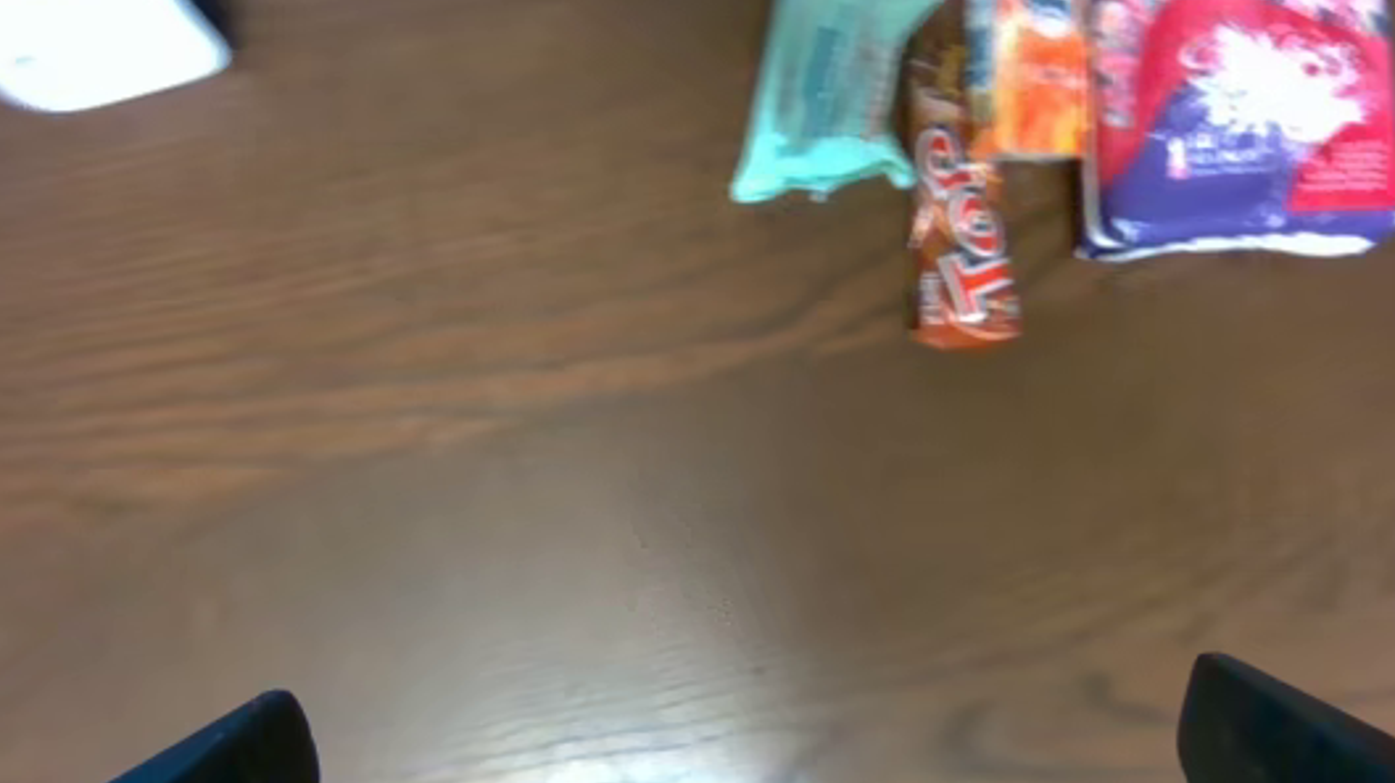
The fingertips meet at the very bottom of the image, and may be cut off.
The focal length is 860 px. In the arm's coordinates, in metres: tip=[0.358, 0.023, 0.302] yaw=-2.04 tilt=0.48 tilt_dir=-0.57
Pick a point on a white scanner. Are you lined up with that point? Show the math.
White scanner: at (75, 38)
Where the gripper would land: (694, 541)
Gap right in the picture ≈ -0.252 m
Gap up in the picture ≈ 0.205 m
Picture right, in the arm's axes = (cos(yaw), sin(yaw)) = (cos(-2.04), sin(-2.04)) = (-0.452, -0.892)
Picture up, in the arm's axes = (-sin(yaw), cos(yaw)) = (0.892, -0.452)
Move = gap right × picture right + gap up × picture up = -0.252 × (-0.452, -0.892) + 0.205 × (0.892, -0.452) = (0.297, 0.132) m
New position = tip + move = (0.358, 0.023) + (0.297, 0.132) = (0.655, 0.155) m
Distance to move = √(0.297² + 0.132²) = 0.325 m
Lined up (within 0.02 m)? 0.325 ≥ 0.02, so no
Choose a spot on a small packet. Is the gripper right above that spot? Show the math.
Small packet: at (1246, 159)
Where the gripper would land: (694, 541)
Gap right in the picture ≈ 0.233 m
Gap up in the picture ≈ 0.167 m
Picture right, in the arm's axes = (cos(yaw), sin(yaw)) = (cos(-2.04), sin(-2.04)) = (-0.452, -0.892)
Picture up, in the arm's axes = (-sin(yaw), cos(yaw)) = (0.892, -0.452)
Move = gap right × picture right + gap up × picture up = 0.233 × (-0.452, -0.892) + 0.167 × (0.892, -0.452) = (0.044, -0.283) m
New position = tip + move = (0.358, 0.023) + (0.044, -0.283) = (0.402, -0.260) m
Distance to move = √(0.044² + (-0.283)²) = 0.286 m
Lined up (within 0.02 m)? 0.286 ≥ 0.02, so no
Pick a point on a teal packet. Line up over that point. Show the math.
Teal packet: at (853, 6)
Where the gripper would land: (694, 541)
Gap right in the picture ≈ 0.068 m
Gap up in the picture ≈ 0.240 m
Picture right, in the arm's axes = (cos(yaw), sin(yaw)) = (cos(-2.04), sin(-2.04)) = (-0.452, -0.892)
Picture up, in the arm's axes = (-sin(yaw), cos(yaw)) = (0.892, -0.452)
Move = gap right × picture right + gap up × picture up = 0.068 × (-0.452, -0.892) + 0.240 × (0.892, -0.452) = (0.183, -0.169) m
New position = tip + move = (0.358, 0.023) + (0.183, -0.169) = (0.541, -0.146) m
Distance to move = √(0.183² + (-0.169)²) = 0.249 m
Lined up before the move (within 0.02 m)? 0.249 ≥ 0.02, so no
